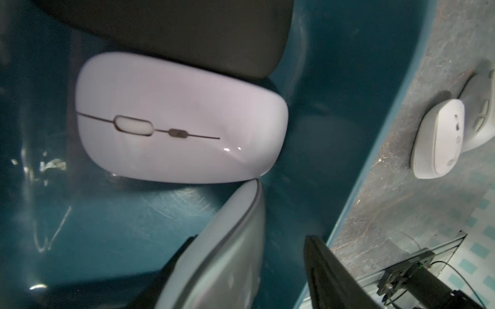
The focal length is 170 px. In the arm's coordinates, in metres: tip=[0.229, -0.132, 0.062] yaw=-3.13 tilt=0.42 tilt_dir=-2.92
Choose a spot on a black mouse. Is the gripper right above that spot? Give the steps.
Black mouse: pixel (187, 32)
Going straight down, the gripper lands at: (225, 196)
Gap right in the picture ~ -0.018 m
Gap up in the picture ~ 0.098 m
Picture right, in the arm's axes = (cos(yaw), sin(yaw)) = (cos(-3.13), sin(-3.13)) = (-1.000, -0.012)
Picture up, in the arm's axes = (-sin(yaw), cos(yaw)) = (0.012, -1.000)
Move = gap right * picture right + gap up * picture up = -0.018 * (-1.000, -0.012) + 0.098 * (0.012, -1.000) = (0.019, -0.098) m
Goal = tip + move = (0.229, -0.132) + (0.019, -0.098) = (0.248, -0.230) m
Distance to move = sqrt(0.019**2 + (-0.098)**2) = 0.100 m
Lined up (within 0.02 m)? 0.100 >= 0.02, so no
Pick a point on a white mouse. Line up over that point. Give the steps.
White mouse: pixel (182, 118)
Going straight down, the gripper lands at: (225, 196)
Gap right in the picture ~ -0.025 m
Gap up in the picture ~ 0.065 m
Picture right, in the arm's axes = (cos(yaw), sin(yaw)) = (cos(-3.13), sin(-3.13)) = (-1.000, -0.012)
Picture up, in the arm's axes = (-sin(yaw), cos(yaw)) = (0.012, -1.000)
Move = gap right * picture right + gap up * picture up = -0.025 * (-1.000, -0.012) + 0.065 * (0.012, -1.000) = (0.026, -0.065) m
Goal = tip + move = (0.229, -0.132) + (0.026, -0.065) = (0.255, -0.197) m
Distance to move = sqrt(0.026**2 + (-0.065)**2) = 0.070 m
Already lined up (within 0.02 m)? 0.070 >= 0.02, so no
